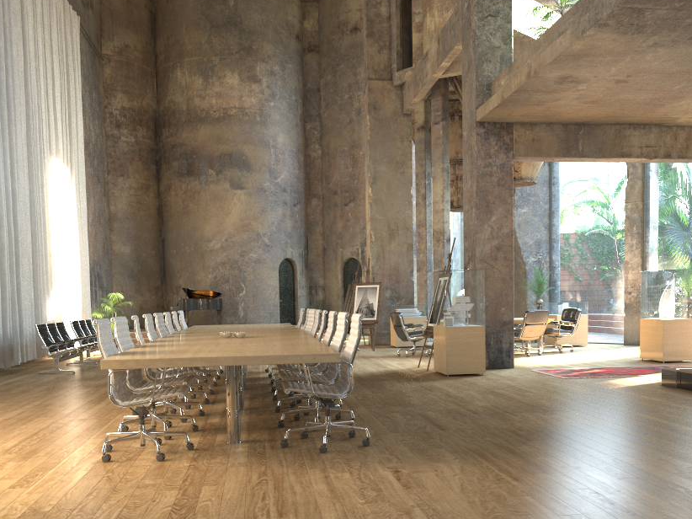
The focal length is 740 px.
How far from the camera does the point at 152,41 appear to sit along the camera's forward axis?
86.5ft

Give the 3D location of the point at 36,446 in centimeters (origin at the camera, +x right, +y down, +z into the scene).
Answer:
(-250, 150, 592)

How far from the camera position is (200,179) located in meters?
24.7

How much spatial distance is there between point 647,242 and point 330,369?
2717cm

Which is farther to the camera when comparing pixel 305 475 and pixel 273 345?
pixel 273 345

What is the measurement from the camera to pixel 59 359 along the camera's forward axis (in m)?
12.7

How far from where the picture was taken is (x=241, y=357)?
16.5 ft

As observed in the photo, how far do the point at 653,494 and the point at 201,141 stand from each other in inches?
879

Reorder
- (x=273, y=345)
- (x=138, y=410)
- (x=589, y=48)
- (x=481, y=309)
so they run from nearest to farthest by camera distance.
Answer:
(x=138, y=410) → (x=273, y=345) → (x=589, y=48) → (x=481, y=309)

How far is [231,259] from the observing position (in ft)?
80.3

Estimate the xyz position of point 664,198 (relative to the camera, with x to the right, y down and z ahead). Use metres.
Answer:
(14.87, -2.83, 34.68)

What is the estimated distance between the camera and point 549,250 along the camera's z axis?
18.5 m

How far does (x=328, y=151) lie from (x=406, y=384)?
17.7 m

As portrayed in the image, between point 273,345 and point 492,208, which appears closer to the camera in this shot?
point 273,345

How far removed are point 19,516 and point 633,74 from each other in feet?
27.9

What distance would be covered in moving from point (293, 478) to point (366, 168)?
48.8ft

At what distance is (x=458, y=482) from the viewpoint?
172 inches

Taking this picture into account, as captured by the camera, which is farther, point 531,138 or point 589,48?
point 531,138

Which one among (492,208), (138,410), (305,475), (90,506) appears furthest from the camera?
(492,208)

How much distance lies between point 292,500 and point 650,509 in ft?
6.36

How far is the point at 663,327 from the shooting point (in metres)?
12.0

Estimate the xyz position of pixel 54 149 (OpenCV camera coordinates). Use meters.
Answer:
(-6.53, -2.41, 17.31)

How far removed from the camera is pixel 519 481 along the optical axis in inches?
171
